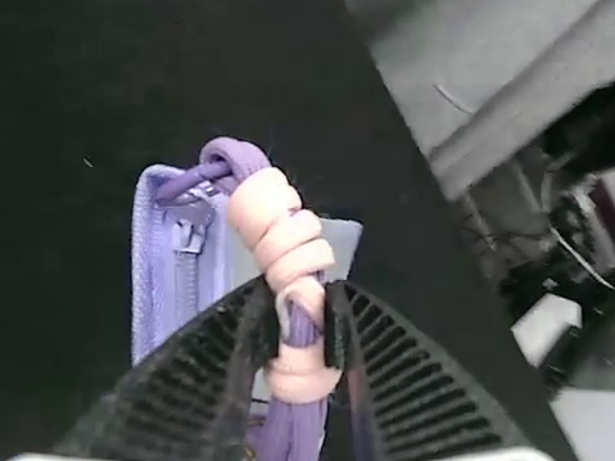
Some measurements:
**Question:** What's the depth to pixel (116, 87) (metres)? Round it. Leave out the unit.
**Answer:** 0.34

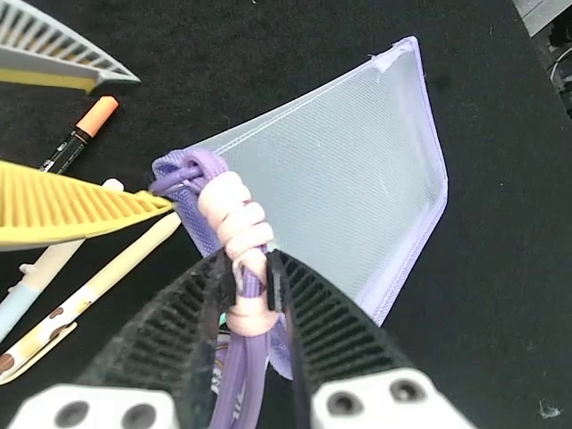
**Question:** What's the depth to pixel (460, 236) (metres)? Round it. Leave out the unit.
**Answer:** 0.33

